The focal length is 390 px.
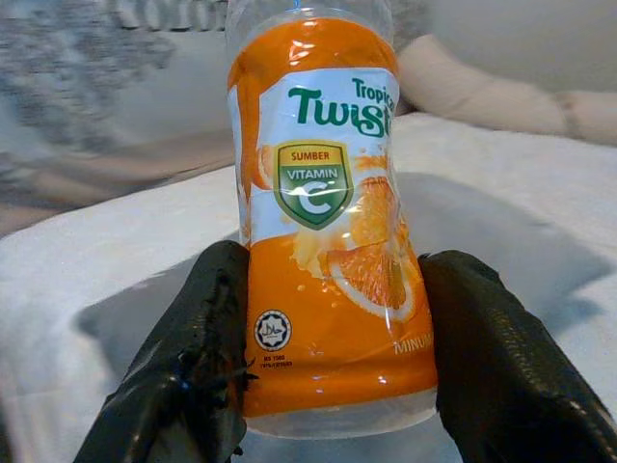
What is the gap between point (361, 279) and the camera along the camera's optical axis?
0.256 ft

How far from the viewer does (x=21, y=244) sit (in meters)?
0.54

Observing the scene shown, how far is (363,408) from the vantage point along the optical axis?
0.07m

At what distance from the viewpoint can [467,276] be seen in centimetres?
7.8

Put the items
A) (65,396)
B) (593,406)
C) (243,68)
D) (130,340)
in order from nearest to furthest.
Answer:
(593,406), (243,68), (130,340), (65,396)

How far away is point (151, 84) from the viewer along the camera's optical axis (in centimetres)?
68.5

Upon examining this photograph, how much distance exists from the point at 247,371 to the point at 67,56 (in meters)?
0.70

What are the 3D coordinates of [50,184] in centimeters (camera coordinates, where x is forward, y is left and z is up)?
(60.9, 40.7, 7.1)

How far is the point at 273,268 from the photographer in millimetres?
82

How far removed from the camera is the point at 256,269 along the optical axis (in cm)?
8.4

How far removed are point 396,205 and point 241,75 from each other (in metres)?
0.05

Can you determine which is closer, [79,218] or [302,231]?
[302,231]

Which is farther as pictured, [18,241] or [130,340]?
[18,241]

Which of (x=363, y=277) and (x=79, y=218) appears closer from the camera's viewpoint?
(x=363, y=277)

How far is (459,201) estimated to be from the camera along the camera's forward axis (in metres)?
0.32

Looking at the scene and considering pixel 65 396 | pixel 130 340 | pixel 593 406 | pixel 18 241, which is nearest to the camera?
pixel 593 406

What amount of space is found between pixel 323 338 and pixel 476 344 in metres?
0.03

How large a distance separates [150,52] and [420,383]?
29.53 inches

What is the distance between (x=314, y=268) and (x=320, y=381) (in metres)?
0.02

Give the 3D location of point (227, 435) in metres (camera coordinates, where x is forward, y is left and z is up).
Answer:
(0.067, 0.014, -0.035)

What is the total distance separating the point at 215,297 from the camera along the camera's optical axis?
7.2 centimetres

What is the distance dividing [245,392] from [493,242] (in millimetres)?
265

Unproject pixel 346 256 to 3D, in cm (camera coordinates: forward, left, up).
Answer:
(8.0, -0.7, -0.5)
